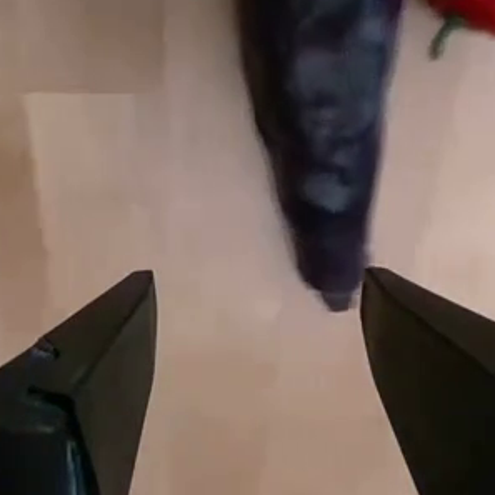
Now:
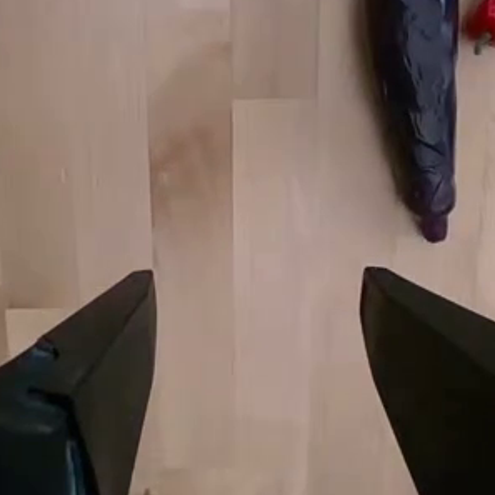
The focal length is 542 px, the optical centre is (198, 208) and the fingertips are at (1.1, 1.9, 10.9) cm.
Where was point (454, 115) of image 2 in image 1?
[377, 159]
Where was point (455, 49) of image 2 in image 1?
[392, 52]
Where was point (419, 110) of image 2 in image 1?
[318, 150]
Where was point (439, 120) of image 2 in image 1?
[350, 169]
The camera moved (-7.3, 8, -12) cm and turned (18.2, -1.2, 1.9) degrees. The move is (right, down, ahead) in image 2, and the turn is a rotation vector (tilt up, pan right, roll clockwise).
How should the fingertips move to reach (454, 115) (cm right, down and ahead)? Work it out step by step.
Match in image 1: (377, 159)
Lens distortion: small
With the camera's turn undone = (377, 159) rotated by (-18.2, 1.2, -1.9) degrees = (395, 327)
Shift in y = 327 − 115 = 212 px
Pixels from centre = 327 − 208 = 119 px
Depth = (focal length × move down − pixels from centre × move ahead) / shift = (542 × 8 − 119 × (-12)) / 212 = (4336 − (-1428)) / 212 = 5764 / 212 = 27.2 cm
Right of the camera = (x − centre x) × depth / focal length = (454 − 198) × 27.2 / 542 = 12.8 cm
Down from the camera = (y − centre y) × depth / focal length = (115 − 208) × 27.2 / 542 = -4.7 cm
Offset = (right, down, depth) − fingertips = (12.8, -4.7, 27.2) − (1.1, 1.9, 10.9) = (11.7, -6.6, 16.3) cm
Between the fingers? no
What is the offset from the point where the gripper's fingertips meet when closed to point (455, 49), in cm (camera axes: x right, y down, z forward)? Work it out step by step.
Match in image 1: (392, 52)
Lens distortion: small
With the camera's turn undone = (392, 52) rotated by (-18.2, 1.2, -1.9) degrees = (395, 222)
Shift in y = 222 − 49 = 173 px
Pixels from centre = 222 − 208 = 14 px
Depth = (focal length × move down − pixels from centre × move ahead) / shift = (542 × 8 − 14 × (-12)) / 173 = (4336 − (-168)) / 173 = 4504 / 173 = 26.0 cm
Right of the camera ≈ 12.5 cm
Down from the camera ≈ -7.8 cm
Offset = (right, down, depth) − fingertips = (12.5, -7.8, 26.0) − (1.1, 1.9, 10.9) = (11.4, -9.7, 15.1) cm
Between the fingers? no
